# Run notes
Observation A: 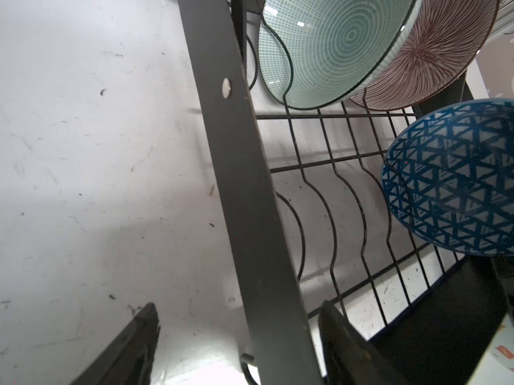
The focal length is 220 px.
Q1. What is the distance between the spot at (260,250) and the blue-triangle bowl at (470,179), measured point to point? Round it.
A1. Just about 0.19 metres.

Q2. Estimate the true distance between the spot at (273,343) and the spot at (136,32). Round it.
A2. About 0.20 metres.

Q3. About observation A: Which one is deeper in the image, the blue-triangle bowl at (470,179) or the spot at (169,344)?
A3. The blue-triangle bowl at (470,179) lies farther out.

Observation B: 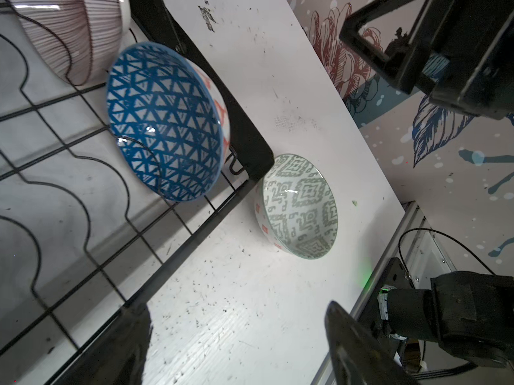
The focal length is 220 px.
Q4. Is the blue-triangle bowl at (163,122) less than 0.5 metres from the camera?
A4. Yes

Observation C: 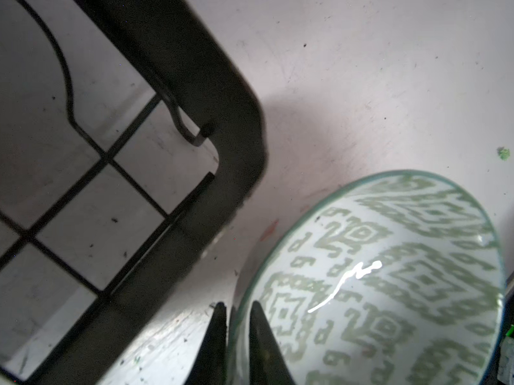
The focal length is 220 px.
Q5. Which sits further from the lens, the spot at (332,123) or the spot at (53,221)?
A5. The spot at (332,123).

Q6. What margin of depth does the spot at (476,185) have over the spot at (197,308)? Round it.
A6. It's 0.08 metres farther away.

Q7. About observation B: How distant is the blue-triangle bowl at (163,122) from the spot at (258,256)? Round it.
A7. roughly 0.18 metres

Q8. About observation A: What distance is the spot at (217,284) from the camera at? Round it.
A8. 0.14 metres, roughly.

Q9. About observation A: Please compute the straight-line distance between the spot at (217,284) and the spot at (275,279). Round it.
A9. 0.06 metres

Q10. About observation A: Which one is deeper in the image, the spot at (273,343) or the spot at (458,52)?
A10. It would be the spot at (458,52).

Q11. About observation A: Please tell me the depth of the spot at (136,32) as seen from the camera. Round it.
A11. Looks like 0.14 metres.

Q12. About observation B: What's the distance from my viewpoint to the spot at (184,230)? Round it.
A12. It's 0.22 metres away.

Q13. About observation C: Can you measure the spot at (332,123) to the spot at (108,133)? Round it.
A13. It's about 0.12 metres.

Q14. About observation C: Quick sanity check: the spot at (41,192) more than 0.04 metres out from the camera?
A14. Yes

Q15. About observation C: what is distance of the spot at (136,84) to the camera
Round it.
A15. It's 0.09 metres away.

